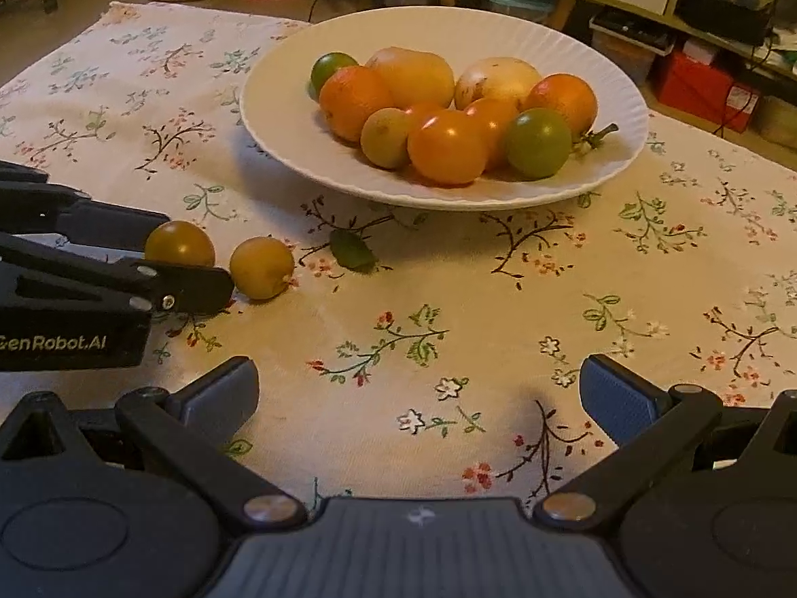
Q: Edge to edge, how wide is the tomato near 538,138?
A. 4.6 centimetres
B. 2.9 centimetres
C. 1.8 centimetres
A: B
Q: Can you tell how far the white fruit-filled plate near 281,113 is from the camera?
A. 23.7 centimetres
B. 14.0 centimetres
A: A
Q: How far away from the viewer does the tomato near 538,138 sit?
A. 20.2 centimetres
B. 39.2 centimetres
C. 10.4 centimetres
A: A
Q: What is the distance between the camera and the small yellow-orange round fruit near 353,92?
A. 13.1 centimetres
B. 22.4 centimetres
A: B
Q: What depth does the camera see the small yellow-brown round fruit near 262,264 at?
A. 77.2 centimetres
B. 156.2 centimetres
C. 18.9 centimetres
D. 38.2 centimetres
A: C
